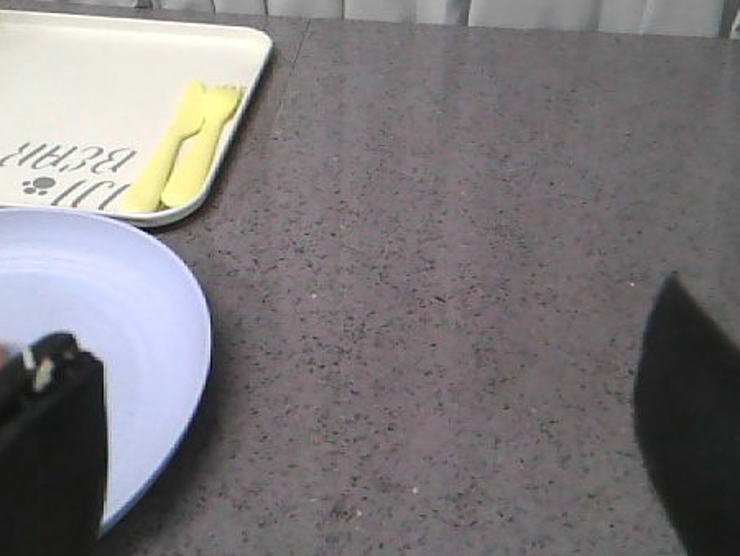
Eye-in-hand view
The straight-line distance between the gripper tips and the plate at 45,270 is thirty-six centimetres.
